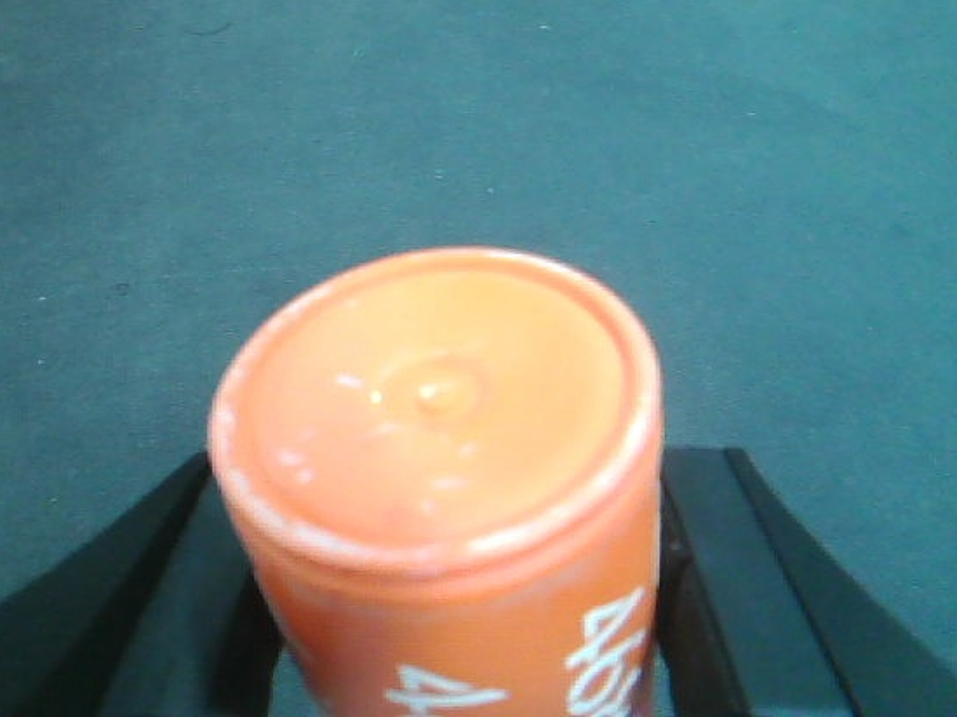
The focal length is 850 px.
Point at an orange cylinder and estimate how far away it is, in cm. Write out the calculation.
Position in the image: (435, 434)
Endpoints: (218, 482), (658, 482)
Size in pixels = 658 - 218 = 440 px
True size: about 4.0 cm
Distance = focal length * true size / size in pixels = 850 * 4.0 / 440 = 7.7 cm
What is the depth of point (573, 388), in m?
0.083
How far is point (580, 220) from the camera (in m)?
0.553
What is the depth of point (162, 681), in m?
0.076
